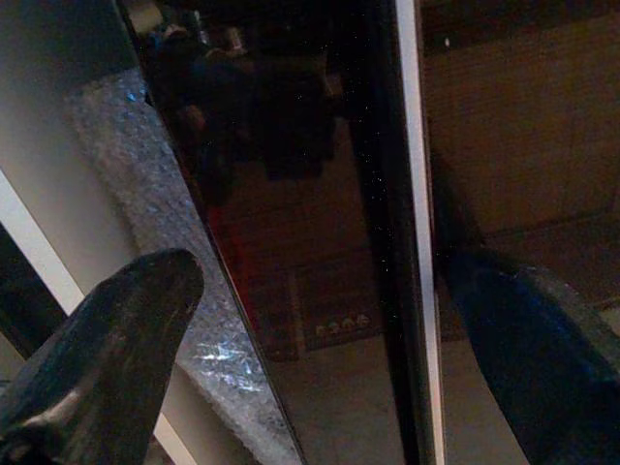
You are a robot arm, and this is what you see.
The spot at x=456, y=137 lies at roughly 9 cm from the camera.
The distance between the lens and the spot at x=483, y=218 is 10 cm.
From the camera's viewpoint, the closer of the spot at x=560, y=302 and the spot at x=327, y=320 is the spot at x=560, y=302.
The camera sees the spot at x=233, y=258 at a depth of 10 cm.
